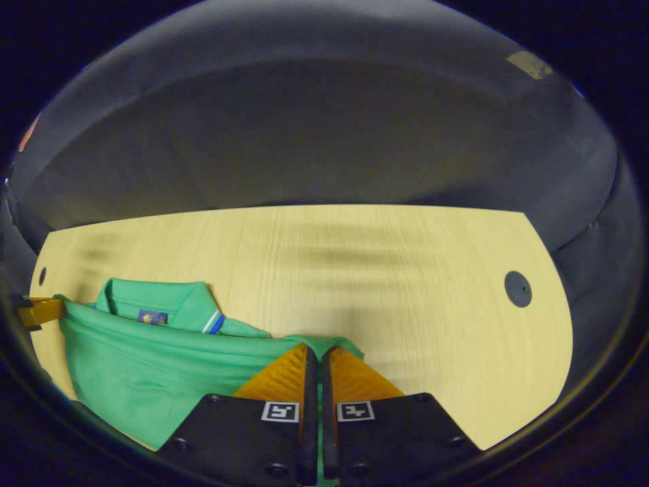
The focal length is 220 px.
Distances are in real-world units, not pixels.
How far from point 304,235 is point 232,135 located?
0.138 metres

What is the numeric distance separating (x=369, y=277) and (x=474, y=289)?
0.124 meters

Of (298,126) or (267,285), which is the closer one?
(298,126)

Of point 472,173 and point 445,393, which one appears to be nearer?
point 445,393

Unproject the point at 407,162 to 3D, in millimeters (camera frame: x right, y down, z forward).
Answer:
(89, -98, 206)

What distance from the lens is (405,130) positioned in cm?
16.8

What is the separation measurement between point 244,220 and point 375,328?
0.194m

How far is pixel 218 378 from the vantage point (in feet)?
0.406

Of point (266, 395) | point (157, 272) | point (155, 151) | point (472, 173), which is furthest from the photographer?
point (472, 173)

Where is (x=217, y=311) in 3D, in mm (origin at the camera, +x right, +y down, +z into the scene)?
(-94, 67, 166)

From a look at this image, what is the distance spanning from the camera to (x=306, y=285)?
0.633ft

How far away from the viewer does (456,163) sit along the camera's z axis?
0.202 meters

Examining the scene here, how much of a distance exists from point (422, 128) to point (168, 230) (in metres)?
0.321

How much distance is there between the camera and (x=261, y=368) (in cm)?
13.4

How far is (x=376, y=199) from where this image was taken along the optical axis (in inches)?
10.23

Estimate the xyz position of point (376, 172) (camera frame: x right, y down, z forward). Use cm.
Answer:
(5.6, -8.8, 21.9)

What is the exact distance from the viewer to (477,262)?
21.5cm

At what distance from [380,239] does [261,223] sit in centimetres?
13.6

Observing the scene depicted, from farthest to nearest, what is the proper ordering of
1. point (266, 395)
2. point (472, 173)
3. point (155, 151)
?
point (472, 173) → point (155, 151) → point (266, 395)

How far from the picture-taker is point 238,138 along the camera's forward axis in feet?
0.546

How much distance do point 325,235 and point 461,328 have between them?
18.1cm

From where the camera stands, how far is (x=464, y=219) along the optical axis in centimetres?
26.3

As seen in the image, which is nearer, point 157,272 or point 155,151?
point 155,151
